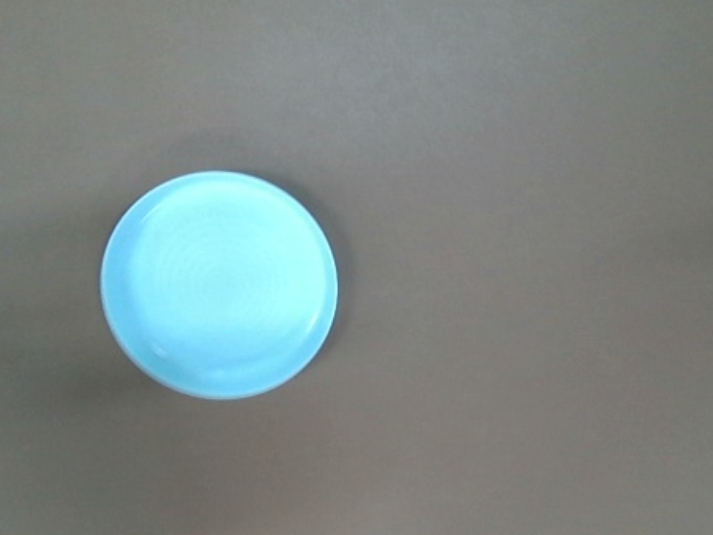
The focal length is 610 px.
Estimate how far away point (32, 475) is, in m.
0.534
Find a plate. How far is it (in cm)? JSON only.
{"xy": [220, 270], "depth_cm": 49.9}
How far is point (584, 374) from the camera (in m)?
0.570
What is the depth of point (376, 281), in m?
0.519
